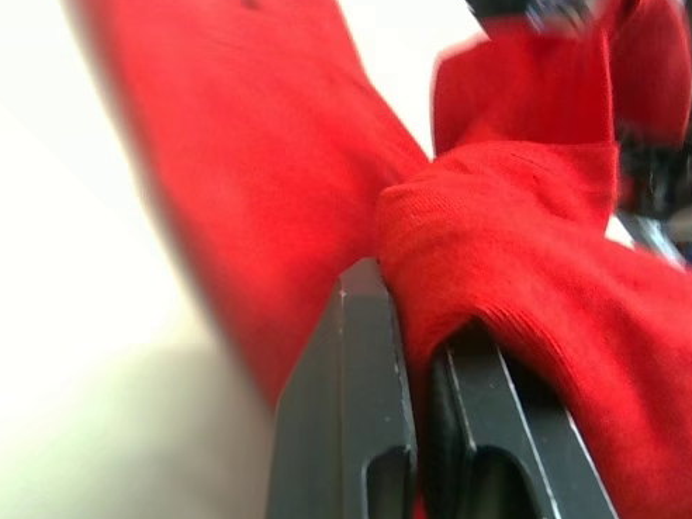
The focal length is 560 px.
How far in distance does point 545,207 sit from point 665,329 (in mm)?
38

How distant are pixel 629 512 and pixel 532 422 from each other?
0.95 inches

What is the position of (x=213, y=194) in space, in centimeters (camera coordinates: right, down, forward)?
(-3.9, -1.9, 15.8)

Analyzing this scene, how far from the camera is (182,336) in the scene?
0.143 m

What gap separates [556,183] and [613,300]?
0.152 ft

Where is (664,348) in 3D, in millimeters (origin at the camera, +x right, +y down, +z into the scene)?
(45, 12, 79)

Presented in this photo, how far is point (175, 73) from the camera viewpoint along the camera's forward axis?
6.80 inches

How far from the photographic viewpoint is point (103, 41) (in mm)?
167

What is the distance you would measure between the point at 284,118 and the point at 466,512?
166 mm

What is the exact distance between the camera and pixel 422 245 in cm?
7.7

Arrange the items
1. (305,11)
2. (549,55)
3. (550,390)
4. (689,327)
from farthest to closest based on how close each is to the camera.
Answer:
(305,11)
(549,55)
(689,327)
(550,390)

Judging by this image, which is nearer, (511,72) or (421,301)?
(421,301)

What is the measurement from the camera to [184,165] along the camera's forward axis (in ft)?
0.517

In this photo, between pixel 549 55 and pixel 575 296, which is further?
pixel 549 55

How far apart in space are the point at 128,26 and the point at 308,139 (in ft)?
0.233

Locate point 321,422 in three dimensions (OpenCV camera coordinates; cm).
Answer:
(-0.3, 1.8, 6.1)

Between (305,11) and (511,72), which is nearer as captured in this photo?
(511,72)

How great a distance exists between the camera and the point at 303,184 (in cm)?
18.5

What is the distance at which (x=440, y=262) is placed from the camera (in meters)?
0.073

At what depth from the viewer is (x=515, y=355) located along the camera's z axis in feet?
0.213

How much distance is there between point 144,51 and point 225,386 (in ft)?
0.345

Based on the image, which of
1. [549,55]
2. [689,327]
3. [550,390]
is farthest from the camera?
[549,55]

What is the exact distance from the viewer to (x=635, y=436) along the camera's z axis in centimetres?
7.2
